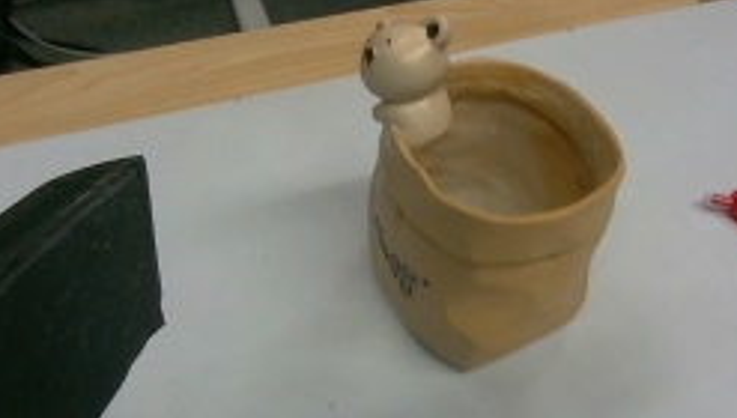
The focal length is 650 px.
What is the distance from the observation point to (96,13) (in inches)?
66.93

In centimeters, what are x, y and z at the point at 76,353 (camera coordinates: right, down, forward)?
(-3.2, 1.6, 7.5)

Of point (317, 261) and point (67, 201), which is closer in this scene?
point (67, 201)

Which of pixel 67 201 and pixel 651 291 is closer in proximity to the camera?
pixel 67 201

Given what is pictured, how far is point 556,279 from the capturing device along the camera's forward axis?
198 mm

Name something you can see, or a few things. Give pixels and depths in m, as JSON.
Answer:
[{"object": "pot", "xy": [496, 234], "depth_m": 0.176}]

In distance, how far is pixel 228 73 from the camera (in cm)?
39.1

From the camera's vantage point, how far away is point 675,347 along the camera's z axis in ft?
0.759

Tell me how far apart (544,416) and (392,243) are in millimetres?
77

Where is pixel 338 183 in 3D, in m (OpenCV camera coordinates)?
(-0.013, -0.012, 0.296)

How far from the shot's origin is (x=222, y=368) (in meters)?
0.234

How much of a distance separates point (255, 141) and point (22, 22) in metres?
1.647

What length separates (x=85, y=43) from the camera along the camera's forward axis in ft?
5.263

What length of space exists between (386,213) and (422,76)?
0.157 ft

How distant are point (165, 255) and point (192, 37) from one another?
1449mm

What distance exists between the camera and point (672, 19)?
38.7 centimetres

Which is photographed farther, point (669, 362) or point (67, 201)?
point (669, 362)

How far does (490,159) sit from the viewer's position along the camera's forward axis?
24.0 centimetres
